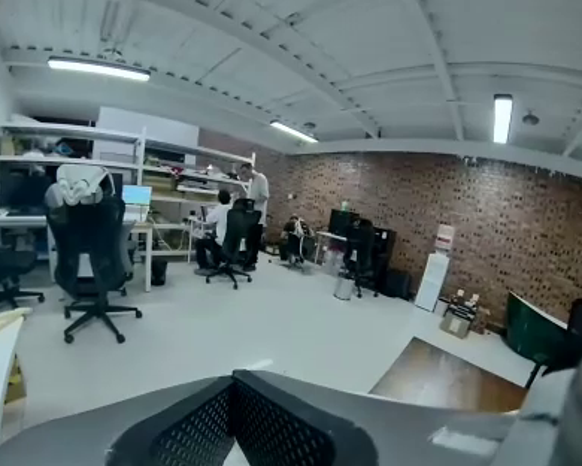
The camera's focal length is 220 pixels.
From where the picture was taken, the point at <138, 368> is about 100 centimetres away.
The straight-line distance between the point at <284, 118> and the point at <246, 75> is 154 centimetres.
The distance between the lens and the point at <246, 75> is 278 centimetres.
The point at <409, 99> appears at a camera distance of 288 centimetres.
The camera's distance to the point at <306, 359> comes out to 161 centimetres.
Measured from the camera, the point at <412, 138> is 385 centimetres away.
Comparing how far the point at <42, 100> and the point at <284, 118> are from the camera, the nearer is the point at <42, 100>.
